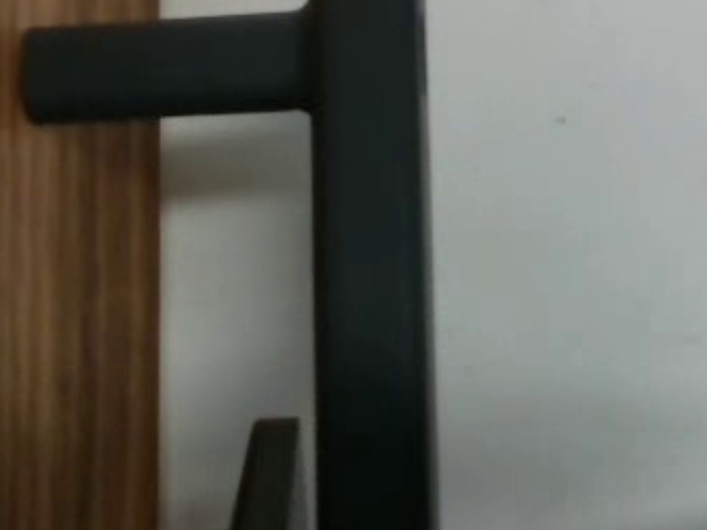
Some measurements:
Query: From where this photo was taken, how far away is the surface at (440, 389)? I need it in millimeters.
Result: 208 millimeters.
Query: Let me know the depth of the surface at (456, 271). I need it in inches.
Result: 8.3 inches.
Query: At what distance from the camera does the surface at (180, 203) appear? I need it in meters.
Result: 0.215 meters.
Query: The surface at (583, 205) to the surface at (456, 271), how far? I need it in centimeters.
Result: 2.3 centimeters.
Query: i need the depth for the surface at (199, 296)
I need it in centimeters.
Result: 21.3 centimeters.
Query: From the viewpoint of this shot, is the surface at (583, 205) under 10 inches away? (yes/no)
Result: Yes.
